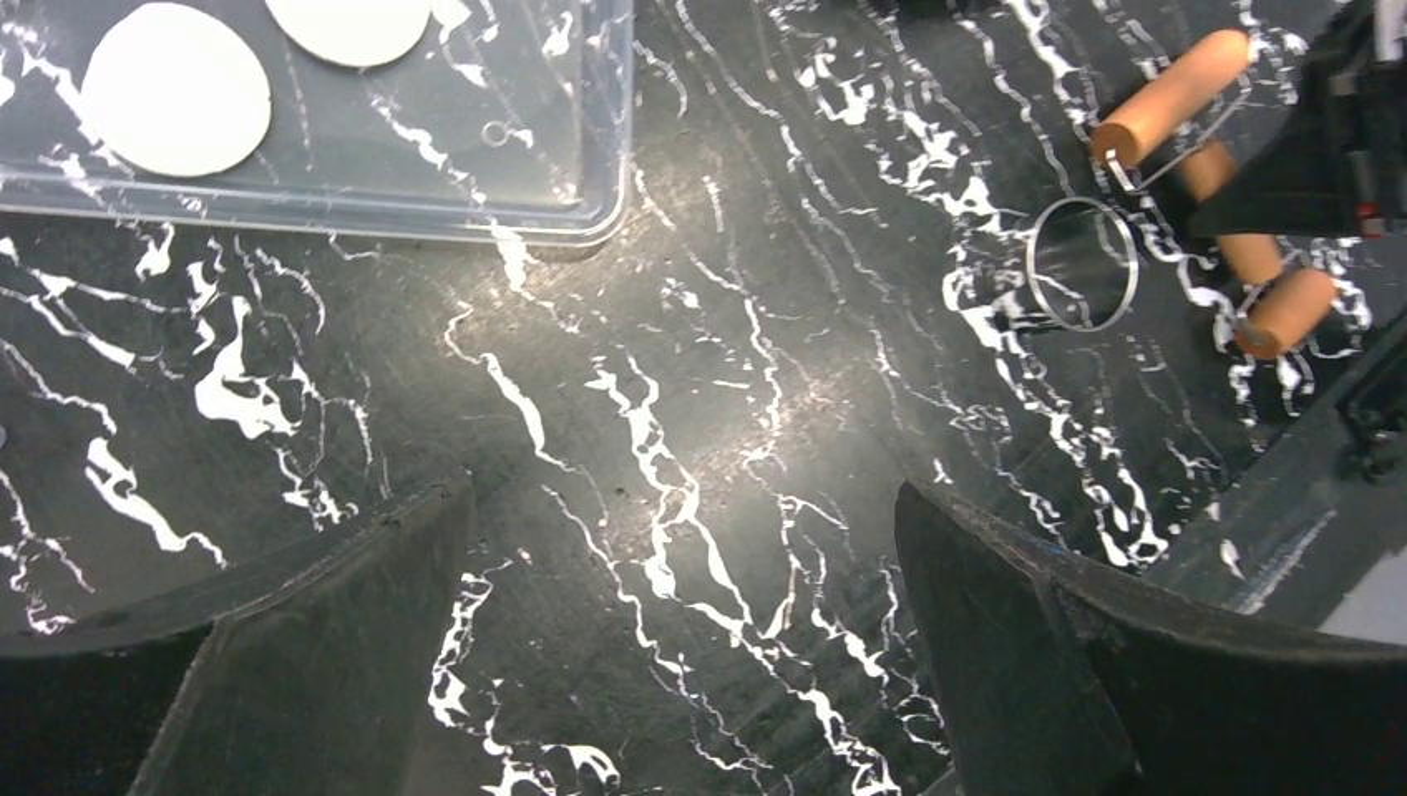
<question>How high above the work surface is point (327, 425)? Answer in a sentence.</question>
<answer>Point (327, 425) is 0.0 centimeters above the work surface.</answer>
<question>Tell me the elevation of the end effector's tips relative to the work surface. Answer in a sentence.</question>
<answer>To bring its tips level with the work surface, the hand must descend 18.3 centimeters.</answer>
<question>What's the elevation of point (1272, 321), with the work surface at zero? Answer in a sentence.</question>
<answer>Point (1272, 321) is 2.1 centimeters above the work surface.</answer>
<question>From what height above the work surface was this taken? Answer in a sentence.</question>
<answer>The lens's height over the work surface is 32.7 centimeters.</answer>
